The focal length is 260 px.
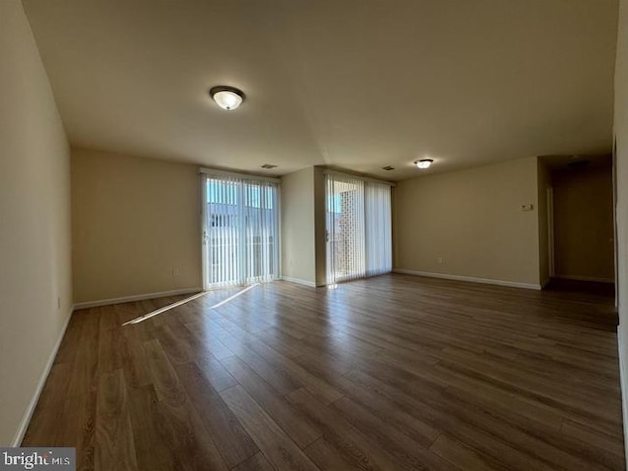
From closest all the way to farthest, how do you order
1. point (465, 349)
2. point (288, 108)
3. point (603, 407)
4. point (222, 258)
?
point (603, 407)
point (465, 349)
point (288, 108)
point (222, 258)

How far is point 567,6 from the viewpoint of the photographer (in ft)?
5.19

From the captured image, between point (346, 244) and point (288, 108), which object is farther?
point (346, 244)

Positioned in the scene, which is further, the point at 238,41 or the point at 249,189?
the point at 249,189

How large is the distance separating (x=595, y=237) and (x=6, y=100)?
8.71 m

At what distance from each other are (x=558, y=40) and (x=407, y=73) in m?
1.01

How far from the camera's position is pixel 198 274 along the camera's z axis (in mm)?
4942

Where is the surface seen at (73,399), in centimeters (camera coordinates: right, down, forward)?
(-159, 108, 173)

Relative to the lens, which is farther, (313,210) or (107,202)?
(313,210)

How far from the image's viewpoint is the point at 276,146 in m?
4.00

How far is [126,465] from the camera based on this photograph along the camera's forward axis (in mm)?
1223

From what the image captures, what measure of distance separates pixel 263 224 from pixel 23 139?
4147 mm

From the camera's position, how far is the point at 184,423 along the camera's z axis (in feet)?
4.92

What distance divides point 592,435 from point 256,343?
2.33 metres

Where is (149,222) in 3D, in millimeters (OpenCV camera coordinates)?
(-2798, -231, 4458)

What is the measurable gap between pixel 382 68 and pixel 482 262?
15.8 feet

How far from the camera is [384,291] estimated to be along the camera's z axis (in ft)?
15.6

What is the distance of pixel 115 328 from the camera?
9.89 feet

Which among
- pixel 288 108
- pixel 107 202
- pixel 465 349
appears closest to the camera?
pixel 465 349

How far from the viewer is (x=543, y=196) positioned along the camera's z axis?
5.04 m

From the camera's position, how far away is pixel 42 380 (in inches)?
73.7

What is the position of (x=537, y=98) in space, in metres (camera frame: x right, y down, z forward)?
(2.28, -1.40, 2.65)

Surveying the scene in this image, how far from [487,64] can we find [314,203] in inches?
136
